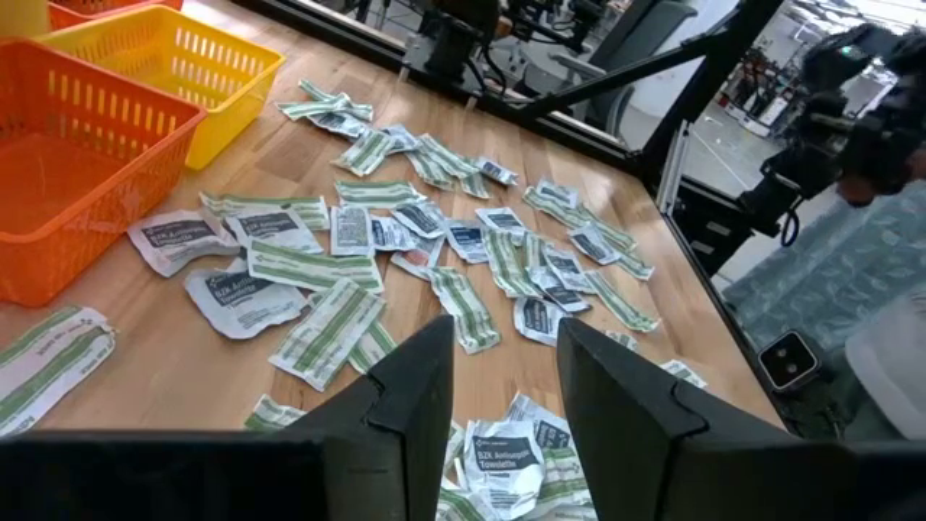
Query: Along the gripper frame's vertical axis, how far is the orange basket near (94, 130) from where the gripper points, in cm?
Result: 3.4 cm up
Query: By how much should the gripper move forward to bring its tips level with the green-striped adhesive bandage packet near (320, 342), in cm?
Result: ~14.7 cm
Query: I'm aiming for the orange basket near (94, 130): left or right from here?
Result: left
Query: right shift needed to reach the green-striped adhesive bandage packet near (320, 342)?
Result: no
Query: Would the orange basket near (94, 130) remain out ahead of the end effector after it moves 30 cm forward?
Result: no
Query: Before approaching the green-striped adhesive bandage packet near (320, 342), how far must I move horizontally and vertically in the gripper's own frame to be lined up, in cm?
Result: 9.7 cm left and 8.2 cm down
